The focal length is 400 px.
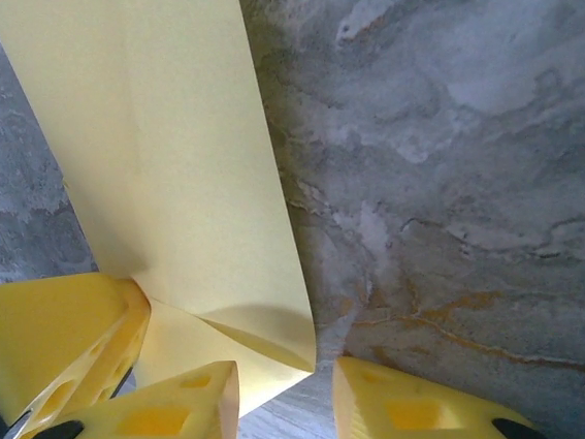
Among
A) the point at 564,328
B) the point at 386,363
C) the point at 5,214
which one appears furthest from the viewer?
the point at 5,214

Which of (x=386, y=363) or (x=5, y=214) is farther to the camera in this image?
(x=5, y=214)

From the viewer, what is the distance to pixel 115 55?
0.099 meters

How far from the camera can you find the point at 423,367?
0.255 feet

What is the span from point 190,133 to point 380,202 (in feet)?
0.156

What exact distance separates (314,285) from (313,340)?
0.014 metres

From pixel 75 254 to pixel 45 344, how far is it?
0.258 ft

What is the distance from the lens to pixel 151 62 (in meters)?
0.092

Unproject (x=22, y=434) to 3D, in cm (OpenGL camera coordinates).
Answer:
(-6.5, -5.1, -9.3)

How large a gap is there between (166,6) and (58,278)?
3.01 inches

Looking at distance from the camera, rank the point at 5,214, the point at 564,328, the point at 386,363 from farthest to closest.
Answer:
the point at 5,214, the point at 386,363, the point at 564,328

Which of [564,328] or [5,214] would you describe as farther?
[5,214]

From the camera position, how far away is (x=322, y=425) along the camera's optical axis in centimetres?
10.4

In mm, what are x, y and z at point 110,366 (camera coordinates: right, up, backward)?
(-57, -46, -124)

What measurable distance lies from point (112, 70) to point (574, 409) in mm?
119

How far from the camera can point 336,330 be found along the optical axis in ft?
0.291

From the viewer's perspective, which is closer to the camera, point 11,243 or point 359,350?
point 359,350

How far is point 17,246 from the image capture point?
0.215m

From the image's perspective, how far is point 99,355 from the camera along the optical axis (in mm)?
120

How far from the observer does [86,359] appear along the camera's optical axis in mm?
108

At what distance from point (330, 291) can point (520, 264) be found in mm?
37

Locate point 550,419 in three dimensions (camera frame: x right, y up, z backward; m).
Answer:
(0.042, -0.033, -0.066)

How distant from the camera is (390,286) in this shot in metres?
0.076
